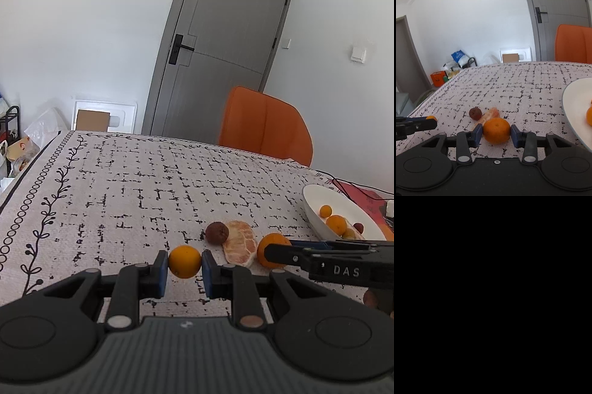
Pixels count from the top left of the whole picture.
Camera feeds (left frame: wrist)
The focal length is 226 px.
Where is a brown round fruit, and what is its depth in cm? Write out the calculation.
Pixel: (217, 233)
Edge pixels: (205, 229), (228, 237)
Span in pixels = √((228 - 205)² + (237 - 229)²) = 24 px
Physical span ≈ 2.6 cm
Depth = focal length × physical span / span in pixels = 226 × 2.6 / 24 = 24.5 cm
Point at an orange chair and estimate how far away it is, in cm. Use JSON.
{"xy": [264, 124], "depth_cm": 83.8}
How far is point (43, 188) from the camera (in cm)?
24.6
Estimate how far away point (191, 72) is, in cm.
146.1
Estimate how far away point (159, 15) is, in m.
1.15
